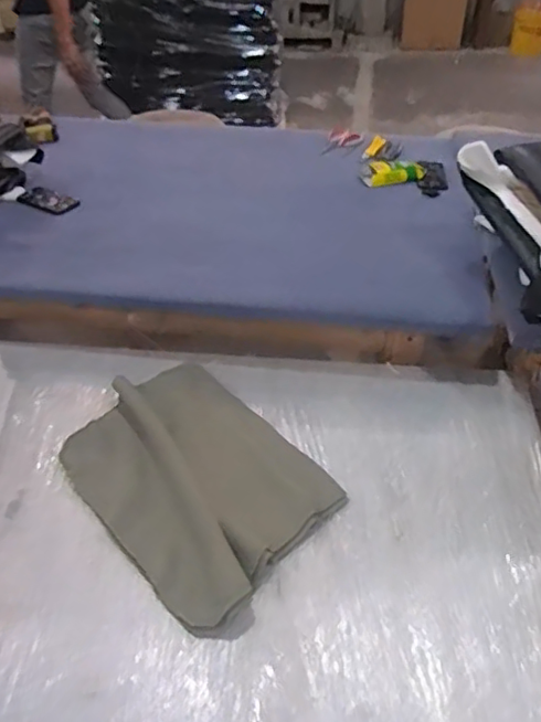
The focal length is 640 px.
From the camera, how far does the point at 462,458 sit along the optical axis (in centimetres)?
113.9

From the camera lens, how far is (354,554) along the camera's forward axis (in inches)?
39.01

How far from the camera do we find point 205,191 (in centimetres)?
171.0

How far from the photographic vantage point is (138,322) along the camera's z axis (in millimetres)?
1447

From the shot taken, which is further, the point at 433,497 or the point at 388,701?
the point at 433,497

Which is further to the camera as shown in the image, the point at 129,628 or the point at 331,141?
the point at 331,141

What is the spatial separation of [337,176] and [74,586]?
1.26 m

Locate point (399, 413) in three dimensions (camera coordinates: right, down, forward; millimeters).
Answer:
(249, 102, 1237)

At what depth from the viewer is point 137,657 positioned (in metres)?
0.88

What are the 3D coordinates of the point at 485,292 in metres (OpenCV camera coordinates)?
(0.438, -0.141, 1.302)

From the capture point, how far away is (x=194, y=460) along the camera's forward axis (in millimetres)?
1113

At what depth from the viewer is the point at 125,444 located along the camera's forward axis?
3.781ft

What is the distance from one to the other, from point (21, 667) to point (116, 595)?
0.15 meters

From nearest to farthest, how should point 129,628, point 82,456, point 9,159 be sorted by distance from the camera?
point 129,628
point 82,456
point 9,159

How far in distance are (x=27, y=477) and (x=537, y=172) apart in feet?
3.60

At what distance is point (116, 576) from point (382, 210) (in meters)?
1.14

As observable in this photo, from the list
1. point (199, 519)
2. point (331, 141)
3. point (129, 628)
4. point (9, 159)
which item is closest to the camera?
point (129, 628)

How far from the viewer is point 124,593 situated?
957 millimetres

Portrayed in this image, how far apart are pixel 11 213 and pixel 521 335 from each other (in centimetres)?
122.4

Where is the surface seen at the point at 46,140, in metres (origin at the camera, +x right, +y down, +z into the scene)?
(-0.663, -0.653, 1.915)

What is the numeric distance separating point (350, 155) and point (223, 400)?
3.197 ft

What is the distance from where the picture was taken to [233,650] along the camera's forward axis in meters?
0.89

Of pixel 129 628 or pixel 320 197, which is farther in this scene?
pixel 320 197
